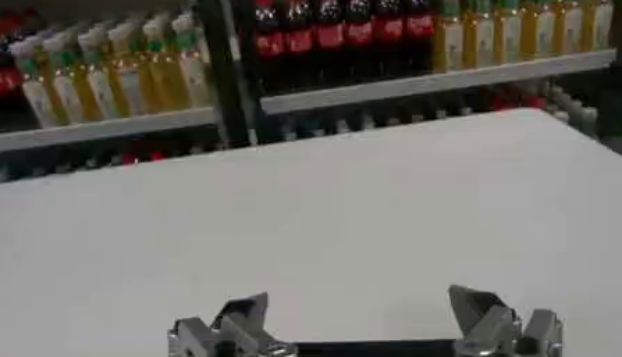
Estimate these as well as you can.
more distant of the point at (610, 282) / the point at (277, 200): the point at (277, 200)
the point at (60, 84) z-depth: 112.6 centimetres
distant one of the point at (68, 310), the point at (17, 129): the point at (17, 129)
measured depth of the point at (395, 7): 107.7 centimetres
